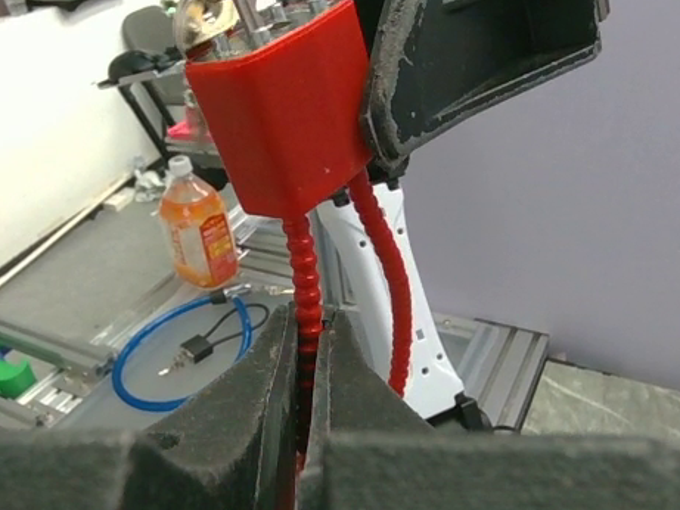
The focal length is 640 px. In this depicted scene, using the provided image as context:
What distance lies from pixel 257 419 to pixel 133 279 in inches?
101.26

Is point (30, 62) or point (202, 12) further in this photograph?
point (30, 62)

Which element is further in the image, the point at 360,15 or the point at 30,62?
the point at 30,62

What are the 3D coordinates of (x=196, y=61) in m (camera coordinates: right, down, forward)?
(-0.024, -0.033, 0.108)

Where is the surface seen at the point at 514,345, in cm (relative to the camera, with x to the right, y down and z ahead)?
(22.0, 11.4, 81.3)

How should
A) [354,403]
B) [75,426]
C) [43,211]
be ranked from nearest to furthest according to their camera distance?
1. [354,403]
2. [75,426]
3. [43,211]

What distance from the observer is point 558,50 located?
0.543 feet

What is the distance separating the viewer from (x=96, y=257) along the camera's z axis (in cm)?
271.5

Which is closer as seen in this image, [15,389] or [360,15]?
[360,15]

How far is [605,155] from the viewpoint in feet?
2.166

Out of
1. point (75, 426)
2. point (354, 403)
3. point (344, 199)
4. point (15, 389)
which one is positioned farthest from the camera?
point (15, 389)

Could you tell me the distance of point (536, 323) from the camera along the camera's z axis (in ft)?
2.679

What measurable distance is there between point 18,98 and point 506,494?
3.015 metres

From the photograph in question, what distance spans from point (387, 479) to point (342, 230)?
494mm

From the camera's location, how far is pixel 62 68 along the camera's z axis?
2818 millimetres

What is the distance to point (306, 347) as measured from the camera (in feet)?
0.405

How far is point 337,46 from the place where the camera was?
0.114 meters

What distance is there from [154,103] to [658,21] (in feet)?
5.399

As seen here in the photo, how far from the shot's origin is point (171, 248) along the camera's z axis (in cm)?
96.0

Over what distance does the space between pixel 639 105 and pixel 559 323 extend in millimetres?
292

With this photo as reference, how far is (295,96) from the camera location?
109 millimetres

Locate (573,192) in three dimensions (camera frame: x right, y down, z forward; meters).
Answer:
(0.255, -0.069, 0.699)

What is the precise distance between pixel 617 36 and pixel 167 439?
2.093ft
